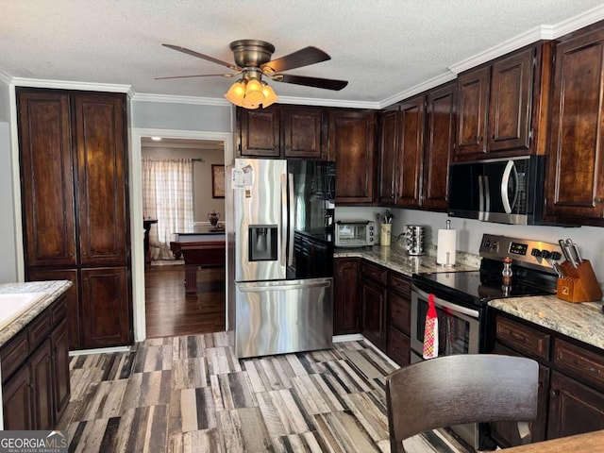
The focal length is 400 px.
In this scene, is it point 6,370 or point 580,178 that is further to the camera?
point 580,178

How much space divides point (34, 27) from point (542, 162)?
2.97 m

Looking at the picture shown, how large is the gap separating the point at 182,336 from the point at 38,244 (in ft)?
5.27

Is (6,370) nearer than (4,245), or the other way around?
(6,370)

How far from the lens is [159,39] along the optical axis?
95.0 inches

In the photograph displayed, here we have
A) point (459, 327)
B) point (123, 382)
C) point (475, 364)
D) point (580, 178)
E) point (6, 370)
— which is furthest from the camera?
point (123, 382)

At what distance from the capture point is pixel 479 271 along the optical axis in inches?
121

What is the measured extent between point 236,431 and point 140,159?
8.87 feet

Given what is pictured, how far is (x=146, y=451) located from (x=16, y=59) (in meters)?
2.76

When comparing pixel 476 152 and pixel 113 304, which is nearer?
pixel 476 152

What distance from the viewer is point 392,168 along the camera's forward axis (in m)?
3.94

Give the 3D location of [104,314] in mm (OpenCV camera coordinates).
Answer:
(-1814, 810, 3693)

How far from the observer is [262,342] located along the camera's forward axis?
3.67 m

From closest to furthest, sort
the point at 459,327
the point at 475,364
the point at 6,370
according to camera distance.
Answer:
1. the point at 475,364
2. the point at 6,370
3. the point at 459,327

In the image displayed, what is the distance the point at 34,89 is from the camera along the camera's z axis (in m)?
3.40

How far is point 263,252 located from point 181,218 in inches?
201

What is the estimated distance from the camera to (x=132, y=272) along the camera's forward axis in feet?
12.6

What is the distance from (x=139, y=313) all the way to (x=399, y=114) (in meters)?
3.23

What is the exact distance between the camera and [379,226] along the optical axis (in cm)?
461

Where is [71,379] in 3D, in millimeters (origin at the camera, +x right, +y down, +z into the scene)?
(-1846, 1227, 3221)

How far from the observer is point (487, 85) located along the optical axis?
8.64 feet

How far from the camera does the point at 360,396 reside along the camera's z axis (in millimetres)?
2998

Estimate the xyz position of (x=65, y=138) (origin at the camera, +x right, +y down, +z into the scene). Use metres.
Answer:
(-2.05, -0.76, 3.49)
